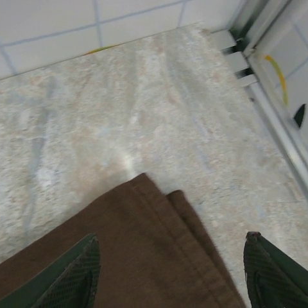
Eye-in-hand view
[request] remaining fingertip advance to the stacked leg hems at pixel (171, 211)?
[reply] approximately 0.08 meters
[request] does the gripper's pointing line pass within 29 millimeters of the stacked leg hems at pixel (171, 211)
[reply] no
